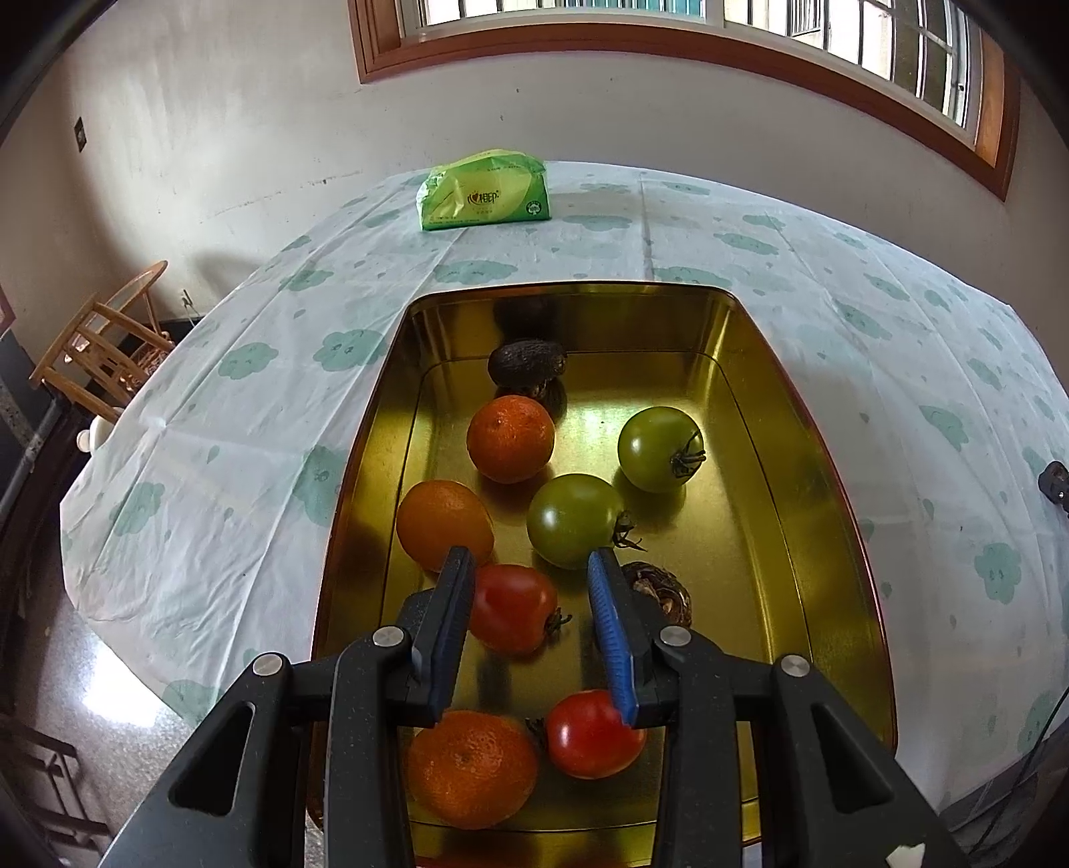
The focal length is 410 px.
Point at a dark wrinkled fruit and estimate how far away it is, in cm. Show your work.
Location: (525, 362)
Edge pixels: (487, 366), (565, 360)
Apparent size = √((565 - 487)² + (366 - 360)²) = 78 px
Physical size ≈ 3.9 cm
Distance from the camera = focal length × physical size / apparent size = 410 × 3.9 / 78 = 20.5 cm
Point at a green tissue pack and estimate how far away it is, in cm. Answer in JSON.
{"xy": [492, 185], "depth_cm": 34.5}
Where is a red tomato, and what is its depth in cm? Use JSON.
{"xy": [588, 740], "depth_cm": 9.8}
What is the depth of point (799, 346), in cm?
23.9
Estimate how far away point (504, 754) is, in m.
0.10
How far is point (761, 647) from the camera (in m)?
0.13
